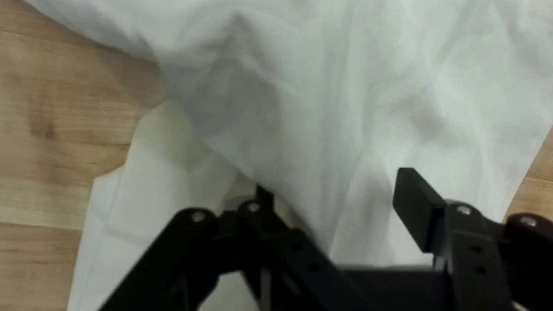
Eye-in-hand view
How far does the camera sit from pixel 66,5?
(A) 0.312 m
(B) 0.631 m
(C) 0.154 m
(C) 0.154 m
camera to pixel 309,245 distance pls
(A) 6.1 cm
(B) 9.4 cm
(B) 9.4 cm
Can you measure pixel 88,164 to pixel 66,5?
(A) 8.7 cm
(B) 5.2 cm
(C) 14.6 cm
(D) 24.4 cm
(A) 8.7 cm
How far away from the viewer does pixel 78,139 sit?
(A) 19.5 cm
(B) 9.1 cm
(A) 19.5 cm
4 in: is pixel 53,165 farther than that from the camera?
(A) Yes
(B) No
(A) Yes
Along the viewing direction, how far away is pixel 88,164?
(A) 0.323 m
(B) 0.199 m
(B) 0.199 m
